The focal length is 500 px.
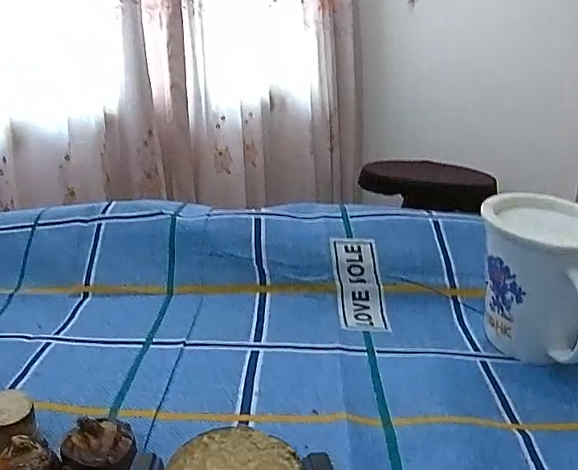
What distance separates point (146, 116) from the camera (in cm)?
145.3

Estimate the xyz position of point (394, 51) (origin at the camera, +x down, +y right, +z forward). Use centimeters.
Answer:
(-98.1, 56.4, 243.6)

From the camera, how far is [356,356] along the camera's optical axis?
314mm

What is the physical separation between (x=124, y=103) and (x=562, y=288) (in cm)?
140.5

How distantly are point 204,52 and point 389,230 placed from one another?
4.755ft

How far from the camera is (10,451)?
7.36 inches

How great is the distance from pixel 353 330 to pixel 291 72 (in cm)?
195.3

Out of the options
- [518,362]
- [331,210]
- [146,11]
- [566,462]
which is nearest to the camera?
[566,462]

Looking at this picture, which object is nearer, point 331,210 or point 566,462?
point 566,462

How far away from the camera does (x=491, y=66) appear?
2.195 meters

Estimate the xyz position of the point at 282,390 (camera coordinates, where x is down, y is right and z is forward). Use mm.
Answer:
(89, -3, 274)

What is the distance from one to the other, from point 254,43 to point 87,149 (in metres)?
0.897

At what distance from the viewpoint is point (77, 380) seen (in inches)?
11.08

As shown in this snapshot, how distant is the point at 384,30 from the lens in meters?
2.428

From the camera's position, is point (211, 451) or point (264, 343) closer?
point (211, 451)

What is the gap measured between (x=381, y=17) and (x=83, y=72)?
5.513ft

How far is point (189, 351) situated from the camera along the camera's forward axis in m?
0.318

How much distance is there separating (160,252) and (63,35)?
44.95 inches

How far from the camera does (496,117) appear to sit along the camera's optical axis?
2247 millimetres

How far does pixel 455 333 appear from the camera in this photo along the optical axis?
34.9cm

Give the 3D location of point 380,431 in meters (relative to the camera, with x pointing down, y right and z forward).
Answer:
(0.099, 0.049, 0.237)

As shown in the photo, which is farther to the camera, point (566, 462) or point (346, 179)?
point (346, 179)

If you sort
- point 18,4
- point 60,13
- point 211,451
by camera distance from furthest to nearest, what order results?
point 60,13
point 18,4
point 211,451
